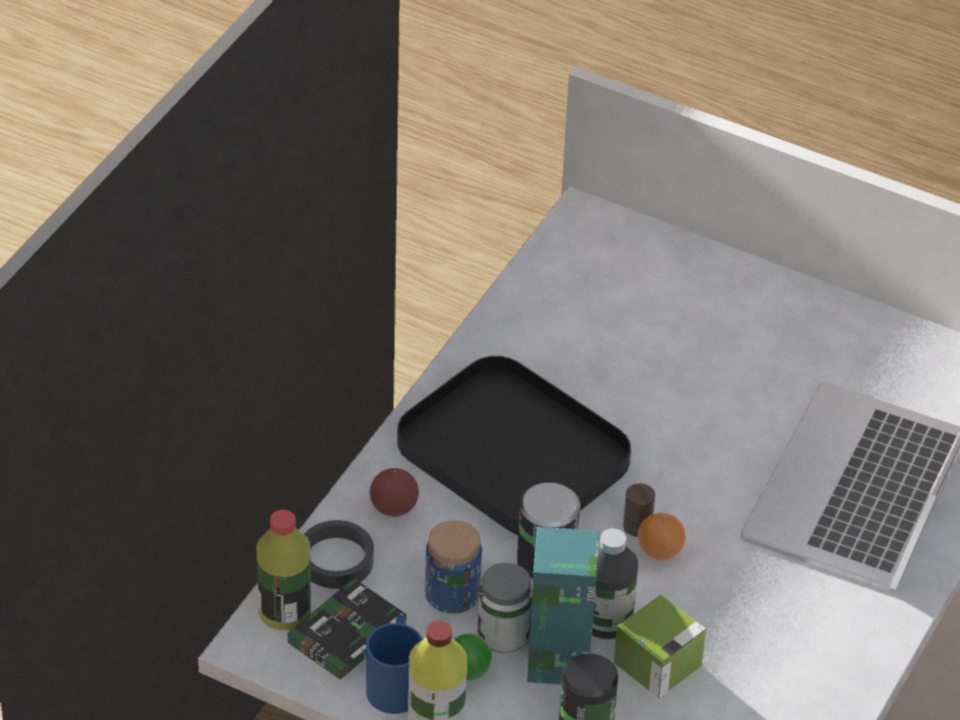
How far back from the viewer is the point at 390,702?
3.843 metres

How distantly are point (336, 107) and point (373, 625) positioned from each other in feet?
2.759

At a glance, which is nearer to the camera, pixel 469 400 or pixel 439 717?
pixel 439 717

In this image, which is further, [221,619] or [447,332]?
[447,332]

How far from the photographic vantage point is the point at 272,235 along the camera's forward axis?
14.407ft

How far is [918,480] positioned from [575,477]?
440 millimetres

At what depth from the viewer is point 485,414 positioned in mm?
4213

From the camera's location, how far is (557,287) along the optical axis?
439.2 cm

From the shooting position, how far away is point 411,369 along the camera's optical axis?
18.244 ft

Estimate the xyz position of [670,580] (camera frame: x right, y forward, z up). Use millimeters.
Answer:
(238, 4022, -275)

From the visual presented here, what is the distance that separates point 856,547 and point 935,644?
30.42 inches

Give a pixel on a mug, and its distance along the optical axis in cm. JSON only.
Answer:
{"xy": [390, 665], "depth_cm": 379.9}

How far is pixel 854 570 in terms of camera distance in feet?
13.210

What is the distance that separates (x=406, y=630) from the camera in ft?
12.619

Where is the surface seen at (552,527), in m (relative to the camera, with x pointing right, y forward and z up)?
(0.089, 3.938, -0.205)

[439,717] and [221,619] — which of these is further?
[221,619]

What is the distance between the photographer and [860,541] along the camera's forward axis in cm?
406.0

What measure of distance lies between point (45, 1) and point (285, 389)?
1859 mm
